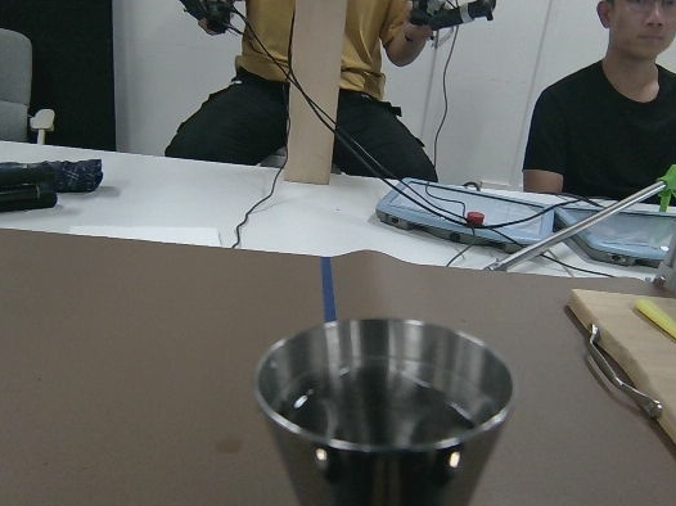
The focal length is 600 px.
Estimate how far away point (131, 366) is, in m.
0.419
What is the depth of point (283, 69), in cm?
152.5
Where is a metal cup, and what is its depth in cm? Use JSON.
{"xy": [386, 410], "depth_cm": 13.6}
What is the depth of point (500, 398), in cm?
11.5
